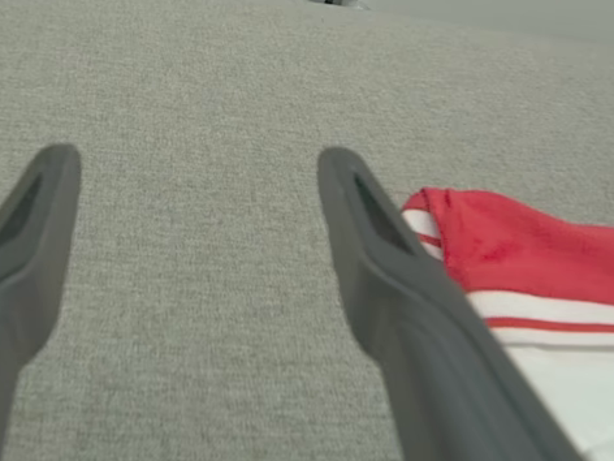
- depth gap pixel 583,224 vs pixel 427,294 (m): 0.212
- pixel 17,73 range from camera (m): 0.271
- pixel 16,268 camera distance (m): 0.076
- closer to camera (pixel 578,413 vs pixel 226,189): pixel 578,413
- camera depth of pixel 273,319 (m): 0.214
